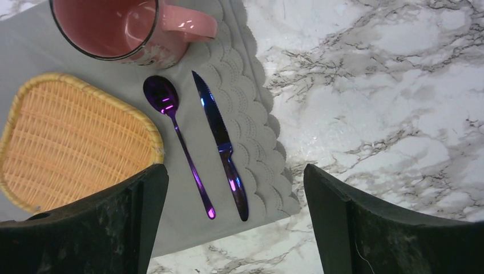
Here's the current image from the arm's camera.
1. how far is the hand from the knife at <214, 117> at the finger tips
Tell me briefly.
Close to 7.3 inches.
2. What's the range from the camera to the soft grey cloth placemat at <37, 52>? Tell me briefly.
About 12.4 inches from the camera.
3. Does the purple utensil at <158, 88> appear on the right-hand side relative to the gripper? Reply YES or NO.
NO
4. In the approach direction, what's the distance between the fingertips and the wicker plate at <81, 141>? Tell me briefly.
That'd be 5.1 inches.
